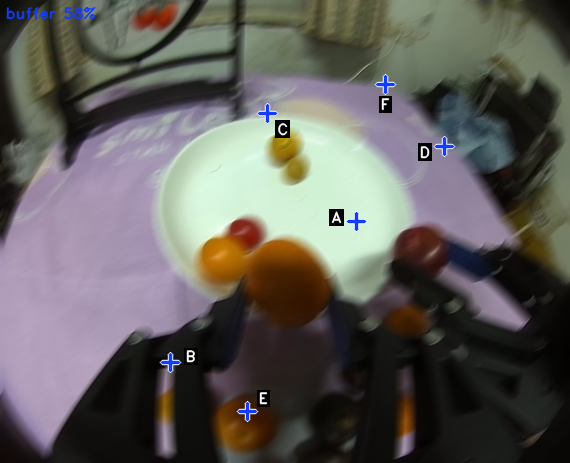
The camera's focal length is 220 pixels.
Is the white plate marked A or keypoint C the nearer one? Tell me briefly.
The white plate marked A is closest.
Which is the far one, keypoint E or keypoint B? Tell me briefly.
The more distant is keypoint E.
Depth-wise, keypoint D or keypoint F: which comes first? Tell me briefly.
Keypoint D, I think.
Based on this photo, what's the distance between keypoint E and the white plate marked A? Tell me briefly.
I get 20.1 centimetres.
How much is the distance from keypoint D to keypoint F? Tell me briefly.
Roughly 84.1 centimetres.
